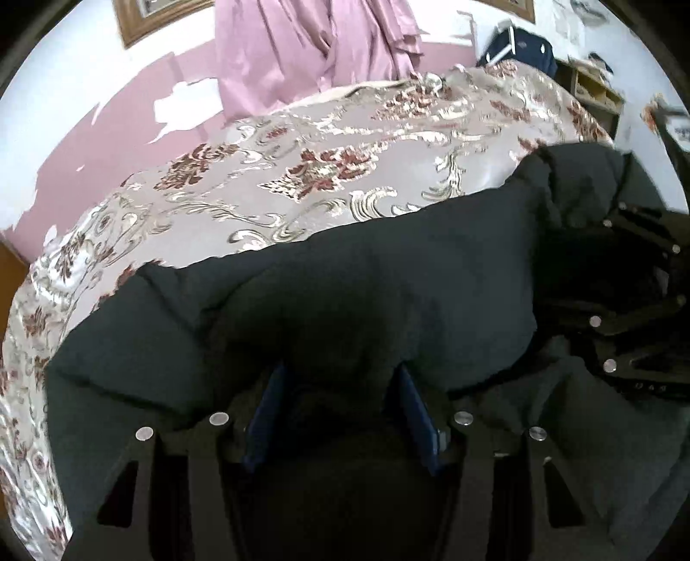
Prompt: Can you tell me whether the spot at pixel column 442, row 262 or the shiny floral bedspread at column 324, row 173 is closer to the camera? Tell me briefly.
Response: The spot at pixel column 442, row 262 is in front.

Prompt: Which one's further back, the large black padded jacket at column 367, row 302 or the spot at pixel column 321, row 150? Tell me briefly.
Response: That's the spot at pixel column 321, row 150.

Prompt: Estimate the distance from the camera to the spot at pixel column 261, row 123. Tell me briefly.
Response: About 44.6 cm.

